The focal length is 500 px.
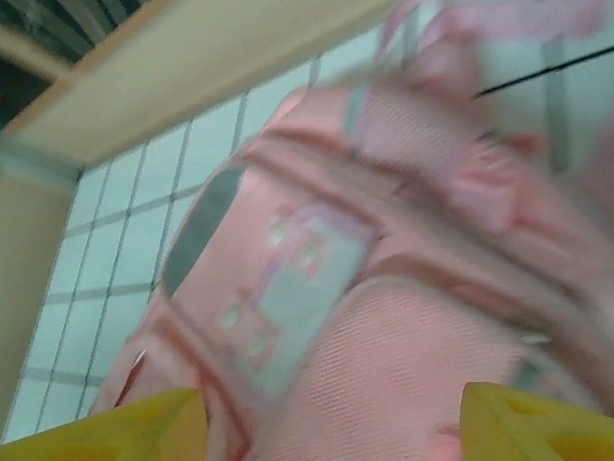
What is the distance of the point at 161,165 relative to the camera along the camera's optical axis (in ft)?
1.949

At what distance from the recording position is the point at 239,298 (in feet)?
1.009

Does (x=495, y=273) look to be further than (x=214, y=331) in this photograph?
No

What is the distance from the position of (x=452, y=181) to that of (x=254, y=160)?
150mm

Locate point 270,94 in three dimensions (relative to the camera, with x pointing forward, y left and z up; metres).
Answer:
(0.477, 0.035, 0.131)

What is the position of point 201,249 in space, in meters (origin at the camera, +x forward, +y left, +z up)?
(0.353, 0.075, -0.014)

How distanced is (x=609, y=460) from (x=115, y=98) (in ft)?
2.137

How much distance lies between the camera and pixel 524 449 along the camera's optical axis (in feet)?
0.213

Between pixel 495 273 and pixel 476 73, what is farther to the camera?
pixel 476 73

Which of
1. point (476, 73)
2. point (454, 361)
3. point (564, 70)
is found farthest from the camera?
point (476, 73)

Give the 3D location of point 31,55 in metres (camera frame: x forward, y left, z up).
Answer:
(0.570, 0.315, 0.200)

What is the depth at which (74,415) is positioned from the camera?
1.775ft

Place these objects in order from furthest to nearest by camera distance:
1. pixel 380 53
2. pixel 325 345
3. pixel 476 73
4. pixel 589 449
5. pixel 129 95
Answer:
pixel 129 95 > pixel 380 53 > pixel 476 73 > pixel 325 345 > pixel 589 449

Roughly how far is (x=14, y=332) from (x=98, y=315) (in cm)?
26.2

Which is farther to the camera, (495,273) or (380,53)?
(380,53)

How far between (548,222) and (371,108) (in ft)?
0.418

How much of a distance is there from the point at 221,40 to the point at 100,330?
34.3 cm

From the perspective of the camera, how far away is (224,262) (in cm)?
33.1

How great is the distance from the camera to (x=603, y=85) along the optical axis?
25.6 centimetres

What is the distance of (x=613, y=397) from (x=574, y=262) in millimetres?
52

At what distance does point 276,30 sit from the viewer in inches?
18.51

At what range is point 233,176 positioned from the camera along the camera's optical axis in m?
0.354

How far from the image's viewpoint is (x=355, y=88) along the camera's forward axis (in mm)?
309
